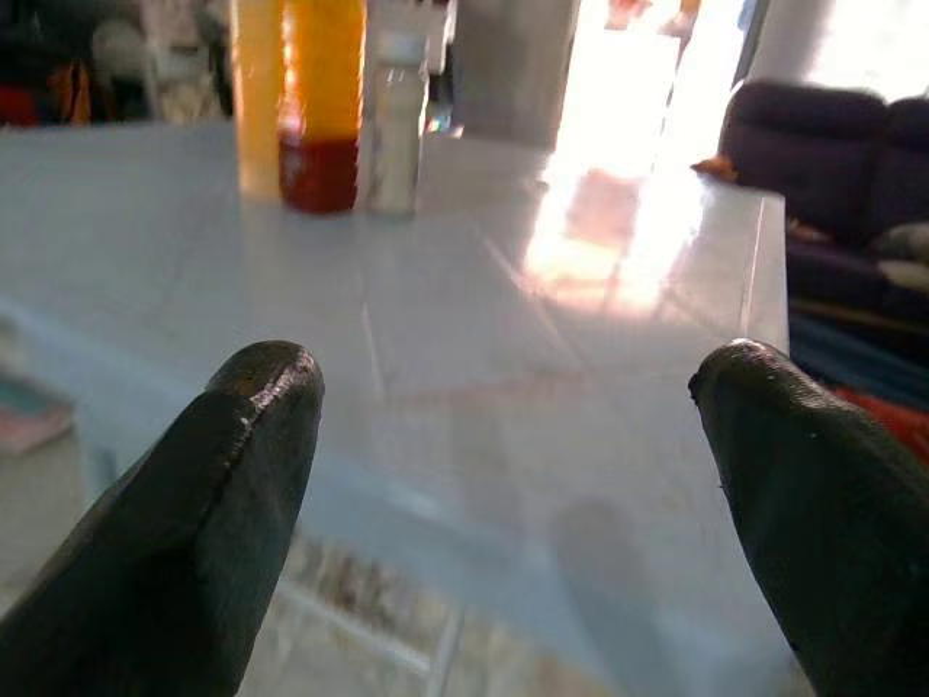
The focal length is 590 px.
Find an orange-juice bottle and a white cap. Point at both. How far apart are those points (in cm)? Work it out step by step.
Orange-juice bottle: at (321, 29), depth ≈ 41.8 cm
White cap: at (398, 47), depth ≈ 44.2 cm
Difference in the image plane ≈ 5.2 cm
Depth difference = 44.2 − 41.8 = 2.4 cm
Distance = √(difference in the image plane² + depth difference²) = √(5.2² + 2.4²) = 5.7 cm
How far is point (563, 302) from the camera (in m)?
0.350
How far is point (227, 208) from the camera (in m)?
0.452
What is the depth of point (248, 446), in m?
0.069
